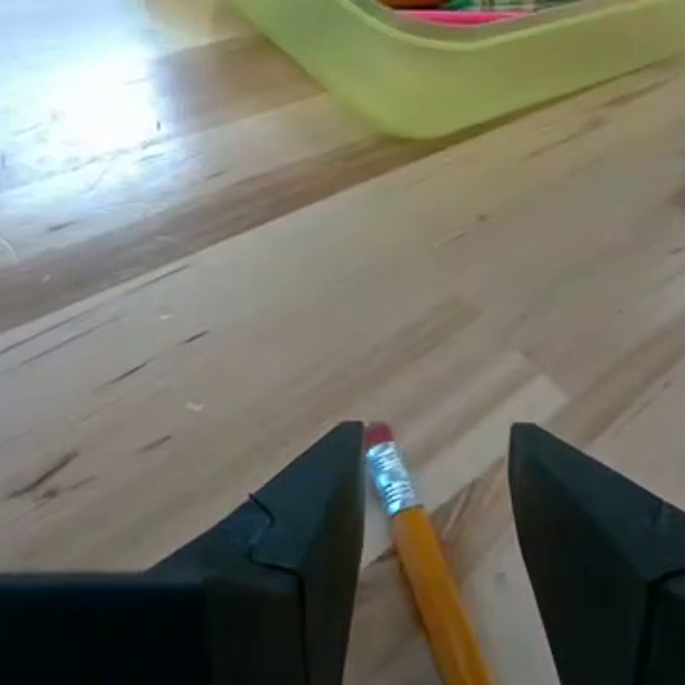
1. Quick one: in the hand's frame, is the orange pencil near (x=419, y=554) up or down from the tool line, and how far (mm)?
down 24
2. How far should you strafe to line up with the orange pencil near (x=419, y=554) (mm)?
left 4
